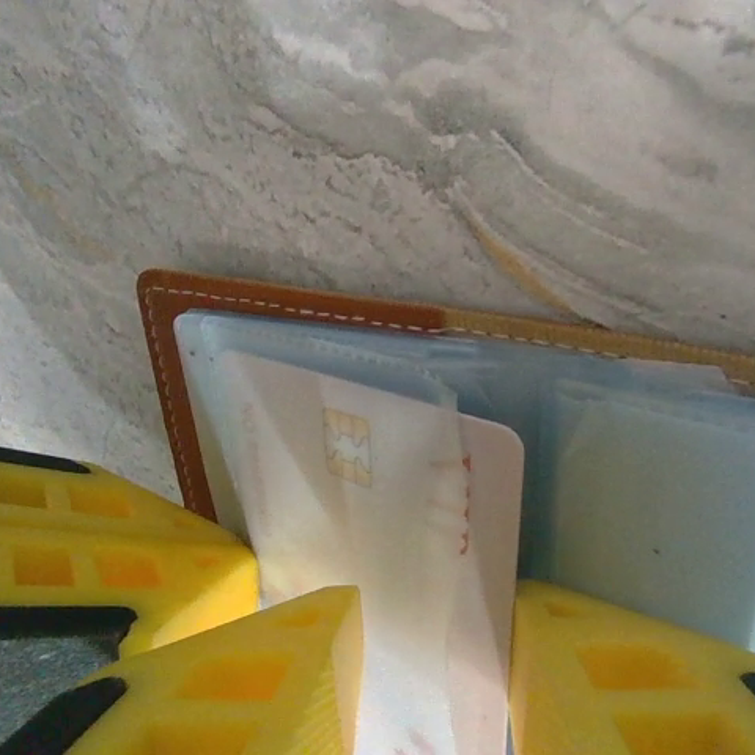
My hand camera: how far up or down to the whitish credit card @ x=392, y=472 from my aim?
Up by 0.9 in.
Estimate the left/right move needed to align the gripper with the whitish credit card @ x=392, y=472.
Left by 0.2 in.
